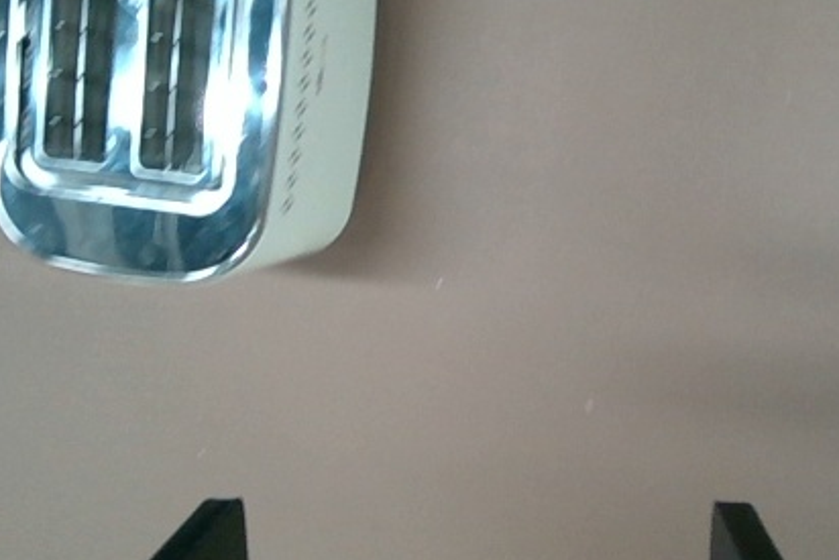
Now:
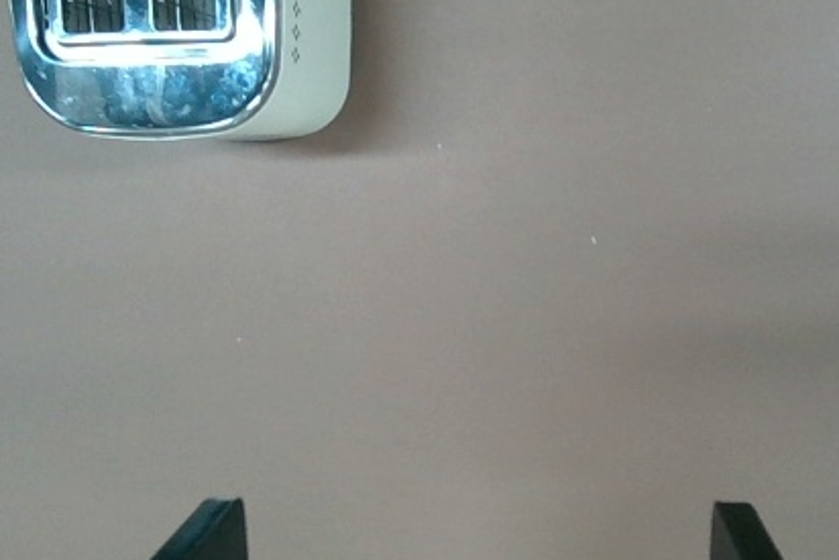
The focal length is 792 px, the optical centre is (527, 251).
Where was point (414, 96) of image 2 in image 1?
[420, 227]
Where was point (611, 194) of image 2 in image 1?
[616, 358]
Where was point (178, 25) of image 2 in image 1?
[167, 160]
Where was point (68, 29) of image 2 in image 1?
[49, 151]
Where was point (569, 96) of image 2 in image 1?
[583, 250]
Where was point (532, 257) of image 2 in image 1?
[523, 412]
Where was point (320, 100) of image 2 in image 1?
[316, 231]
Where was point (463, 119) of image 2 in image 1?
[468, 258]
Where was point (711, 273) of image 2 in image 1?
[712, 456]
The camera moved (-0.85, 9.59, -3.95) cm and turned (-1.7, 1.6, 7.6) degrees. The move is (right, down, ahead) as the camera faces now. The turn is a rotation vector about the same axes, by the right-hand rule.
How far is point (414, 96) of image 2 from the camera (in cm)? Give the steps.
Match in image 1: (420, 227)
Lens distortion: small
Corrected for the turn = (420, 227) rotated by (1.7, -1.6, -7.6) degrees = (394, 219)
Disparity in y = 219 - 96 = 123 px
Pixels from centre = 219 - 251 = -32 px
Depth = (focal length * move down - pixels from centre * move ahead) / disparity = (792 * 9.59 - (-32) * (-3.95)) / 123 = (7595.28 - 126.4) / 123 = 7468.88 / 123 = 60.7 cm
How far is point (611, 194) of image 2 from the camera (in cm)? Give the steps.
Match in image 1: (616, 358)
Lens distortion: small
Corrected for the turn = (616, 358) rotated by (1.7, -1.6, -7.6) degrees = (605, 323)
Disparity in y = 323 - 194 = 129 px
Pixels from centre = 323 - 251 = 72 px
Depth = (focal length * move down - pixels from centre * move ahead) / disparity = (792 * 9.59 - 72 * (-3.95)) / 129 = (7595.28 - (-284.4)) / 129 = 7879.68 / 129 = 61.1 cm
